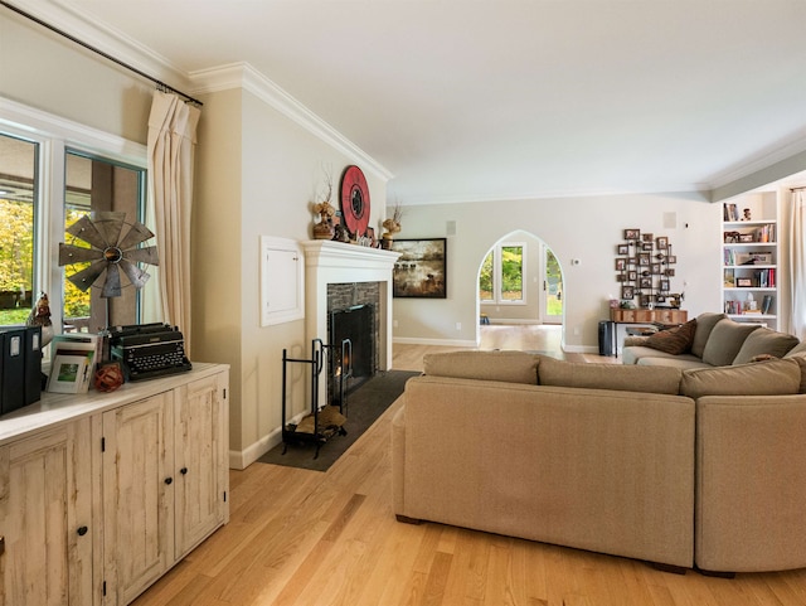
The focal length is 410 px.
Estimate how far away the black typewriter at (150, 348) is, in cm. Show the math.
Edge pixels: (108, 352), (186, 352)
True size: about 35.1 cm
Apparent size = 186 - 108 = 78 px
Depth = focal length * true size / apparent size = 410 * 35.1 / 78 = 184.5 cm
